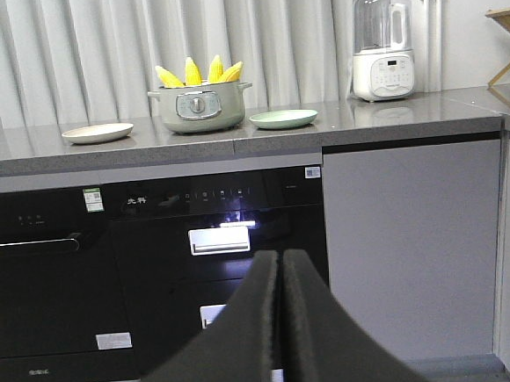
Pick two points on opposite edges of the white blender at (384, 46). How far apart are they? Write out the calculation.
True span ≈ 21.3 cm
Edges: (354, 46), (411, 46)
Span in pixels = 411 - 354 = 57 px
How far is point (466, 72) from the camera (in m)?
1.69
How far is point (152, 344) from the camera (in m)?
1.30
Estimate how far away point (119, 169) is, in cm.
114.5
